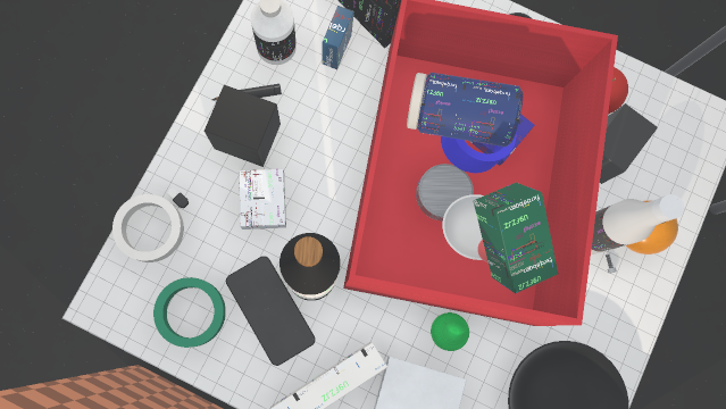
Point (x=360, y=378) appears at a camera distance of 33.8 inches.
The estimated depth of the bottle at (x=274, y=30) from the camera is 35.3 inches.
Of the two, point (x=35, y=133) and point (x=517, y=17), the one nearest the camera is point (x=517, y=17).
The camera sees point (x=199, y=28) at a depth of 65.7 inches.
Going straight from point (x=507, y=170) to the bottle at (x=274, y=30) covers 16.7 inches.
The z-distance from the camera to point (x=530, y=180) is 38.7 inches.
